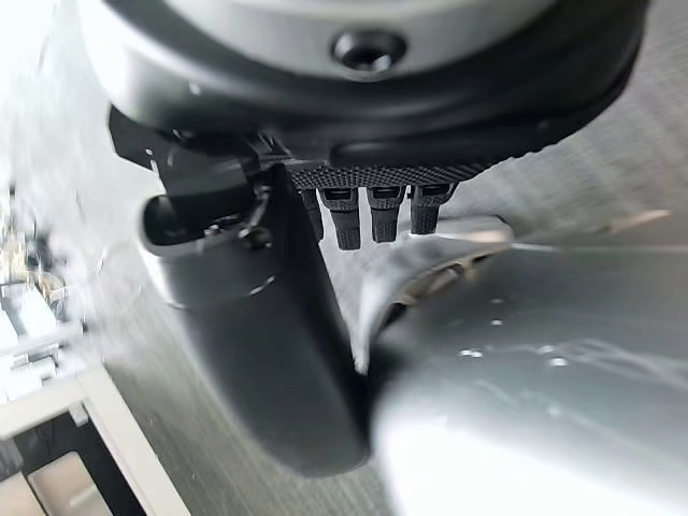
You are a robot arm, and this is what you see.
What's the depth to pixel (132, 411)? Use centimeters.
119.0
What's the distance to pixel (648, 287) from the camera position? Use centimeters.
8.4
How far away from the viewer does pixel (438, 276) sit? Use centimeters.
12.8
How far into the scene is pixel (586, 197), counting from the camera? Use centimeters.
48.8
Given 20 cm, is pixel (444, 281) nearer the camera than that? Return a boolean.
True
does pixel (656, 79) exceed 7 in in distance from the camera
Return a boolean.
True
